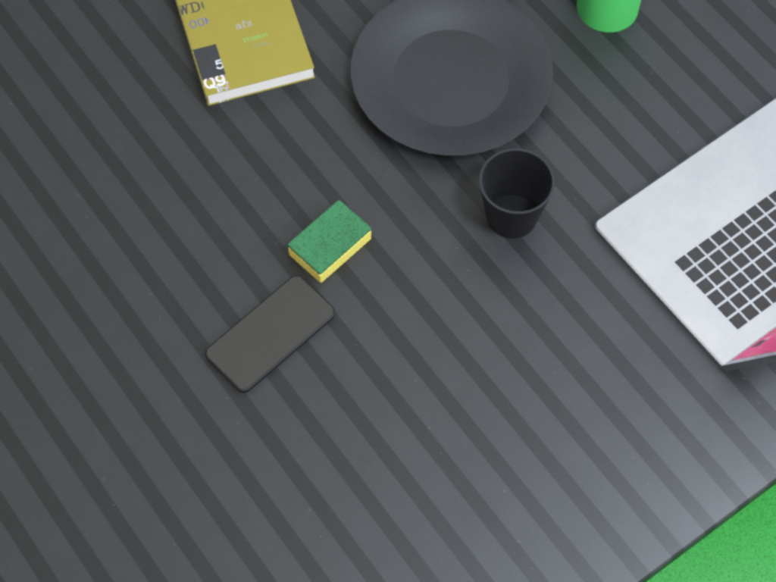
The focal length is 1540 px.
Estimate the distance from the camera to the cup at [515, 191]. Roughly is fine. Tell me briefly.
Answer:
About 1.9 metres.
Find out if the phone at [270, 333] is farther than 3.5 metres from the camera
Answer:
no
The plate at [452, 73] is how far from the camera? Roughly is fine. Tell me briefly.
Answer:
2.0 metres from the camera.
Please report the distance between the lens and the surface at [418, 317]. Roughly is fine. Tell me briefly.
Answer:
About 1.8 metres.
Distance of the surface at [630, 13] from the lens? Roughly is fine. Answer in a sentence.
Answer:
Its depth is about 2.0 metres.
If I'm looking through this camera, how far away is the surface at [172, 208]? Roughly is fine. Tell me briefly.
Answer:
1.9 metres or so.
